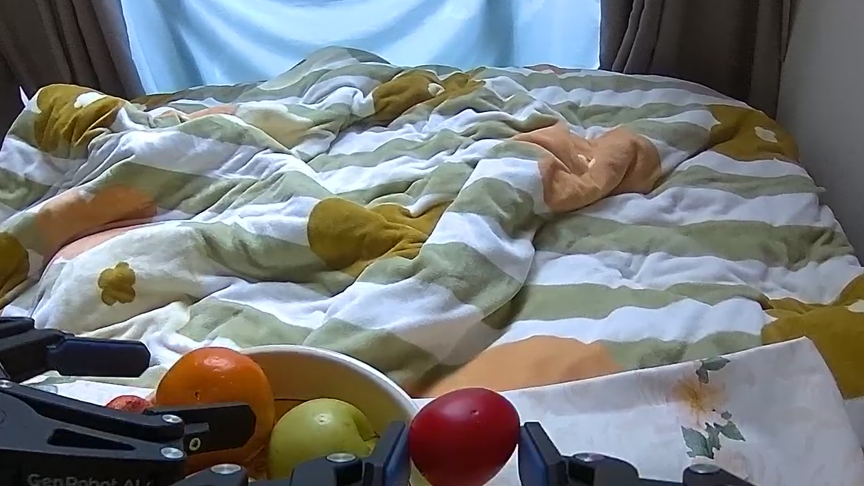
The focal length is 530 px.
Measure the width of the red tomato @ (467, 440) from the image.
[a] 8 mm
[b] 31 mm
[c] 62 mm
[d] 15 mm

b

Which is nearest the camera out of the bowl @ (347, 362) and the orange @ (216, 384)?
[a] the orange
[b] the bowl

a

